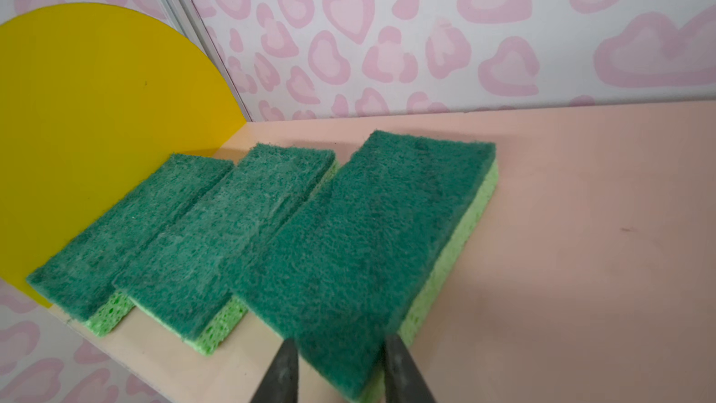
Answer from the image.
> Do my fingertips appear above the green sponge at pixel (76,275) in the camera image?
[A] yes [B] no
[B] no
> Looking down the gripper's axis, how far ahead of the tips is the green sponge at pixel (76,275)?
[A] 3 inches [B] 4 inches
[A] 3 inches
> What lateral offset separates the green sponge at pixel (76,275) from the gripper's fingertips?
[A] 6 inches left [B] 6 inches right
[A] 6 inches left
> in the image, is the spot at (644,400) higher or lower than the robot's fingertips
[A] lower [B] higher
[A] lower
